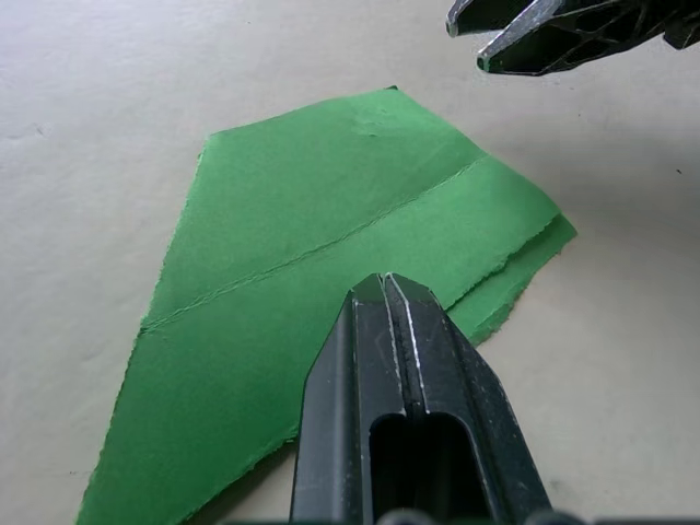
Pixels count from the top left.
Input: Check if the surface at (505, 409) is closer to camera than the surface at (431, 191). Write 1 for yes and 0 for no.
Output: 1
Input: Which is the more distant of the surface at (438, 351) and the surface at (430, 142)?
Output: surface at (430, 142)
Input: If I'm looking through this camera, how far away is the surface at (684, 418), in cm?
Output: 10.2
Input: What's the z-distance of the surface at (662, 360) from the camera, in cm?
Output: 11.0
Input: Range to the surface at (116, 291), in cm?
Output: 10.0
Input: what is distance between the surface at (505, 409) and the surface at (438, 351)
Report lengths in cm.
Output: 1.2
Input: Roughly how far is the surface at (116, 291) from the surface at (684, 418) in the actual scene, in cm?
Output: 13.9
